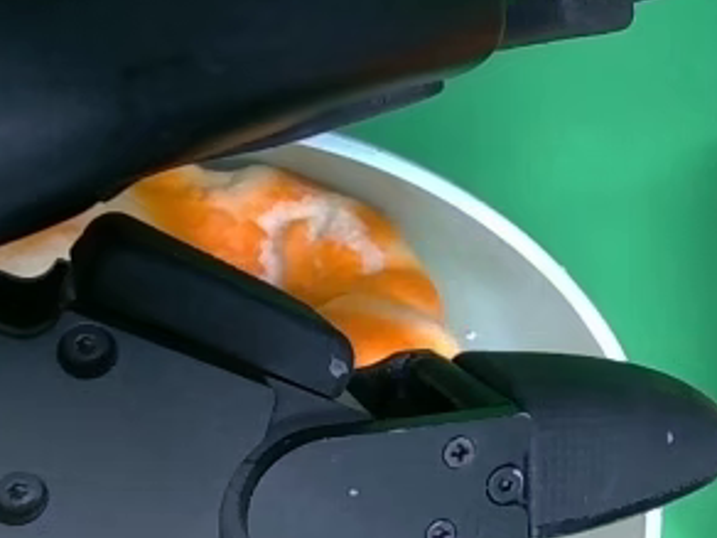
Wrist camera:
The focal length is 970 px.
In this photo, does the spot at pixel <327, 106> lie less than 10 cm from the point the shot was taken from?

yes

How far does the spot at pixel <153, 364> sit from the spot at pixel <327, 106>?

around 3.4 cm

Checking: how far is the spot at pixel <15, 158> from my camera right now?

around 7.1 cm

